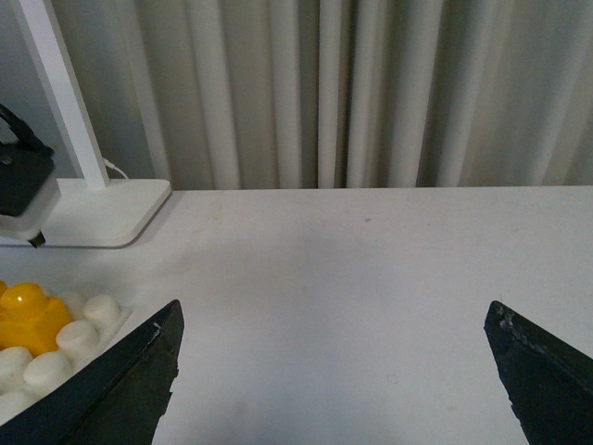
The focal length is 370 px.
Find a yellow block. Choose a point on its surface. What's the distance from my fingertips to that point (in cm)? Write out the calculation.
Where the fingertips would meet: at (325, 310), depth ≈ 10.0 cm
Yellow block: at (33, 317), depth ≈ 27.5 cm
Ahead = object depth − fingertip depth = 27.5 − 10.0 = 17.5 cm
Right of the fingertips ≈ -20.6 cm
Down from the fingertips ≈ 4.6 cm
Straight-line distance = √(ahead² + right² + down²) = √(17.5² + (-20.6)² + 4.6²) = 27.4 cm
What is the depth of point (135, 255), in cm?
43.0
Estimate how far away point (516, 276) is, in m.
0.38
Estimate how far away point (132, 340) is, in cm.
8.0
